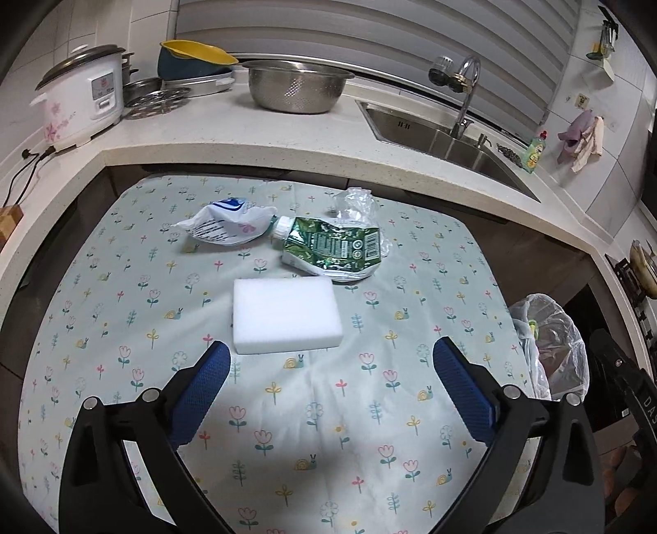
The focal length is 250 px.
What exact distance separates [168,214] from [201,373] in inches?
13.39

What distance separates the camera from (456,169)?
482 millimetres

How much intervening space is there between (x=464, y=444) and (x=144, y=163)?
64.5cm

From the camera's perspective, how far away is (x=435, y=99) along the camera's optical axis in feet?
2.635

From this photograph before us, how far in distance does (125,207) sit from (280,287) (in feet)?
1.115

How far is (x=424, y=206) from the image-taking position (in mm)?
464

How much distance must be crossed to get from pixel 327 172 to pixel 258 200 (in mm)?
123

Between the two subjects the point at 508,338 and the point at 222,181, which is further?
the point at 222,181

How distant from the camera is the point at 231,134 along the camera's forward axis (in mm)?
378

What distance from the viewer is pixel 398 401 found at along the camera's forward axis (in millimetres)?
216

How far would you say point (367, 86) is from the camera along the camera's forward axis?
2.440ft

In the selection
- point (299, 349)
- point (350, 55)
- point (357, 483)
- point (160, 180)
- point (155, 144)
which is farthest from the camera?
point (350, 55)

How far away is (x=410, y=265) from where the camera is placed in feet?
1.122

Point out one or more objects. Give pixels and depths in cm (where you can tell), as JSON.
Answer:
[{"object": "crumpled white printed wrapper", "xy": [223, 225], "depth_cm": 27.6}, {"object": "white cap", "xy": [282, 228], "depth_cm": 28.3}, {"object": "floral-print tablecloth", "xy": [329, 431], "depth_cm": 18.8}, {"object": "clear crumpled plastic bag", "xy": [358, 204]}, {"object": "white rectangular foam block", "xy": [286, 313], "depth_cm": 22.5}]

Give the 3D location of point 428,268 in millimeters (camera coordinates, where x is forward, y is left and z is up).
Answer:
(347, -143, -3)

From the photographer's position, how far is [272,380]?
8.30 inches

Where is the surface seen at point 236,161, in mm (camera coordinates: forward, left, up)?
(378, 155, 176)

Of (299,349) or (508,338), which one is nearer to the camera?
(299,349)
